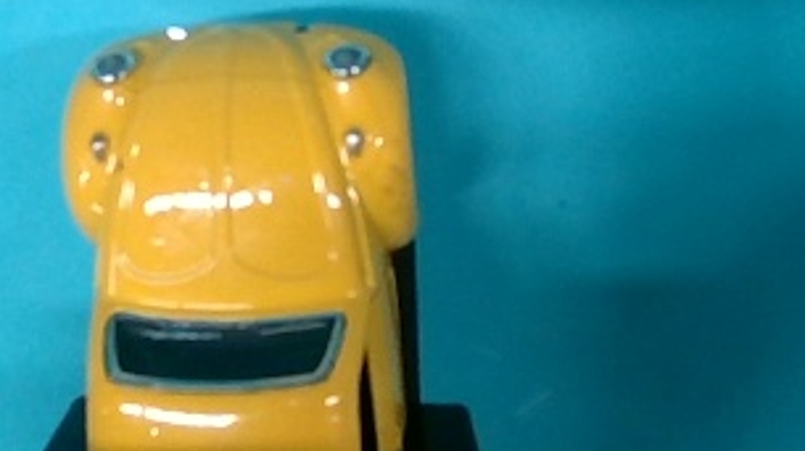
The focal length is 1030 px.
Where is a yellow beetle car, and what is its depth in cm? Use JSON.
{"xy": [238, 151], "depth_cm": 13.3}
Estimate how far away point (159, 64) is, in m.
0.141
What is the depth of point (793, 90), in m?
0.168
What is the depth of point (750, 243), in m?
0.174
